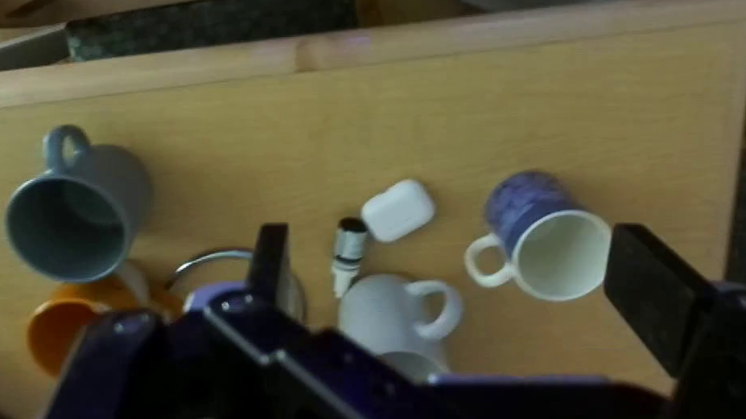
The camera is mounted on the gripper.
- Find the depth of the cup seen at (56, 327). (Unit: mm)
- 503 mm
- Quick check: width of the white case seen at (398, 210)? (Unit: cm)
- 4.4 cm
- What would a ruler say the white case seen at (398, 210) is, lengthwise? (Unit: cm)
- 6.2 cm
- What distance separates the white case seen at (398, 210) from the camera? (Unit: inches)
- 20.4 in
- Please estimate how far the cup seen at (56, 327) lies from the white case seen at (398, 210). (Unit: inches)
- 12.2 in
